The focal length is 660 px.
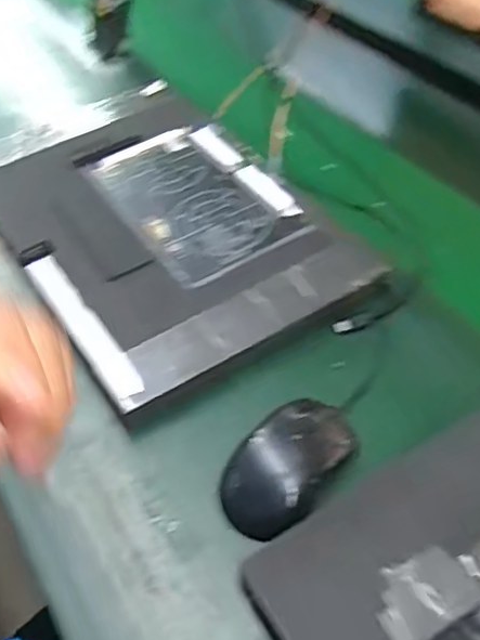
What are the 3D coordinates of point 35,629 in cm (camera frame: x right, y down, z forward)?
(-18.7, 27.9, 61.3)

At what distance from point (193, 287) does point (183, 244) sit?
0.049 metres

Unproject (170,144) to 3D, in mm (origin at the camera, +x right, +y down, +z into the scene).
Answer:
(-72, -183, 668)

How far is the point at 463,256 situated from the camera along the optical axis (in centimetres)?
68.3

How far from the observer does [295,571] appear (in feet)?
1.382

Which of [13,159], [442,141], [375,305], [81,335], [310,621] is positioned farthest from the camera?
[442,141]

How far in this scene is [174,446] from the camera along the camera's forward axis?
1.618 feet

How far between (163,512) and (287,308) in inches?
7.31

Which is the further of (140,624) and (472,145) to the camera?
(472,145)

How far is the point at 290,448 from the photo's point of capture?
0.468 meters

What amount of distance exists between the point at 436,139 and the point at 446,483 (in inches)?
26.69

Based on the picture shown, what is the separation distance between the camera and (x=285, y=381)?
52.8cm

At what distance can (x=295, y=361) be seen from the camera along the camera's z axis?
0.540m

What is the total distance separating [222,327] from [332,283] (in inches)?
4.16

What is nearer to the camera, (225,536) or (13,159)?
(225,536)

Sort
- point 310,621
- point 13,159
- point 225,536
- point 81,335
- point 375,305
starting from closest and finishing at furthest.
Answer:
point 310,621
point 225,536
point 81,335
point 375,305
point 13,159

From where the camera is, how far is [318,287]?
0.561m

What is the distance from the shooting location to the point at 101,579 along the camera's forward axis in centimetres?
42.9

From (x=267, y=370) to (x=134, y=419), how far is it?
112mm

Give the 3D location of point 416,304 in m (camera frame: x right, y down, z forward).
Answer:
(0.148, -0.015, 0.580)

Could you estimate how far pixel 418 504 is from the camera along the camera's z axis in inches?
17.53

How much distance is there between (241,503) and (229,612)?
0.065m

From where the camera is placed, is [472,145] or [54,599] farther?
[472,145]
